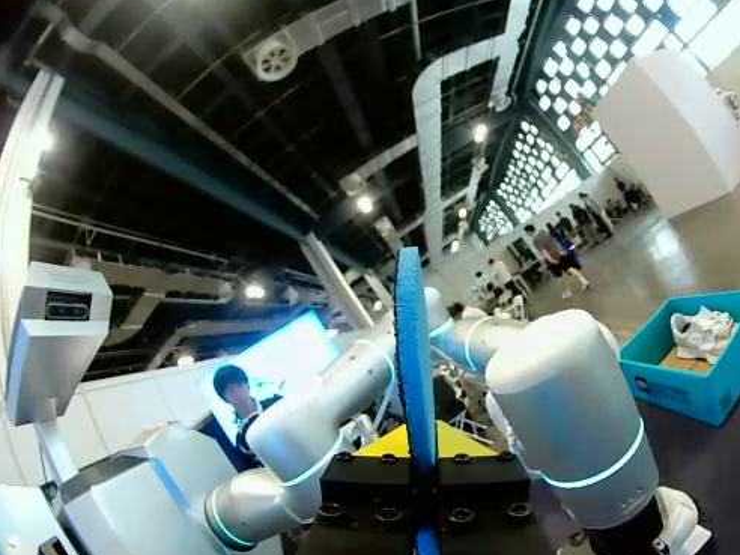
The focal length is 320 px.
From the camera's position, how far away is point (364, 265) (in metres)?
7.967

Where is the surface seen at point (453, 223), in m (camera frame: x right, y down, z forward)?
(1.983, -1.334, 7.417)

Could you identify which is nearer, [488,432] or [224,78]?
[488,432]

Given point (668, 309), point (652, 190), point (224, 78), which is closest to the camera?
point (668, 309)

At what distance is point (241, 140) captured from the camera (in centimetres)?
426.2

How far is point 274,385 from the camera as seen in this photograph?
2.035 metres

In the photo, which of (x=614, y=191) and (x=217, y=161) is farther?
(x=614, y=191)

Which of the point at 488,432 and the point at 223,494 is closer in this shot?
the point at 223,494

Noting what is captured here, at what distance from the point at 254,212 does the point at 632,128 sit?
266.07 inches

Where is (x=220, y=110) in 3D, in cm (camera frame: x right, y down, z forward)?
(-214.2, -228.8, 357.9)

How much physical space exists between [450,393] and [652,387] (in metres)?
2.169

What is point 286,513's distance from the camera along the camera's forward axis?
1.143 ft

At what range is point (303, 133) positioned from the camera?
482.4 centimetres

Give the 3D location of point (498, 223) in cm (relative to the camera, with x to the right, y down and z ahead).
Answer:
(309.7, -138.0, 724.3)

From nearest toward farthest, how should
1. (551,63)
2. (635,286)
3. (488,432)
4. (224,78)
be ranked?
(488,432) → (635,286) → (224,78) → (551,63)

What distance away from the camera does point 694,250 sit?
2.267m

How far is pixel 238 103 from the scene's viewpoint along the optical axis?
364.5 centimetres

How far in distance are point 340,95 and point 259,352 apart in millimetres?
4095

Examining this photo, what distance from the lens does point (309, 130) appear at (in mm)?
4834

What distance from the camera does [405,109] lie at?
5.332 metres

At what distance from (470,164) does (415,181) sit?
150.0cm

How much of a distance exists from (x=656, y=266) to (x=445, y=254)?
15.703 feet

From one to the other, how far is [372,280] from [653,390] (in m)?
7.121
